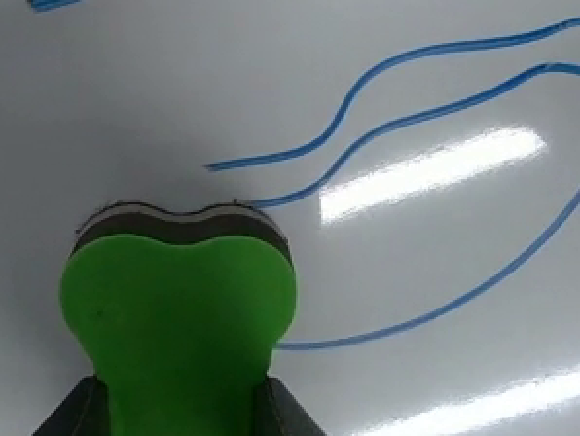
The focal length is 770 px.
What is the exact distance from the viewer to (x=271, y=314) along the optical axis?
13.2 cm

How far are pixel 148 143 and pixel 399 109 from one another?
4.4 centimetres

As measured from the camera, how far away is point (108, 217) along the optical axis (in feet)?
0.44

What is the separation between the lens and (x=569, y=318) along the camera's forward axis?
157 millimetres

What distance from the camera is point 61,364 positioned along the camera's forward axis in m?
0.15

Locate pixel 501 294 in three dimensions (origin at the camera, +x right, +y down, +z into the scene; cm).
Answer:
(4.0, 1.5, 15.3)

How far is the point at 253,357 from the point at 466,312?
0.05 metres

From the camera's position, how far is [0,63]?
0.424 feet

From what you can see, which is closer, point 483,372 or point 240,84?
point 240,84

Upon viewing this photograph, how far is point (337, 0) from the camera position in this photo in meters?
0.13

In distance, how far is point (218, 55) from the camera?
132 millimetres

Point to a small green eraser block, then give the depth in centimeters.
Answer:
(178, 361), 13.2 centimeters

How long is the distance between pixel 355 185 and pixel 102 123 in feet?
0.15

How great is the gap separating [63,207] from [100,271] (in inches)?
0.83

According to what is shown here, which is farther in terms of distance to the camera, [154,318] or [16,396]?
[16,396]

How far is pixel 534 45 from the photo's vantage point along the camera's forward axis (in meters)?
0.14

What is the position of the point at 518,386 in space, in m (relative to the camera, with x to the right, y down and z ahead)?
(0.047, 0.035, 0.162)

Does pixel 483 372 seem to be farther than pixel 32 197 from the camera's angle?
Yes
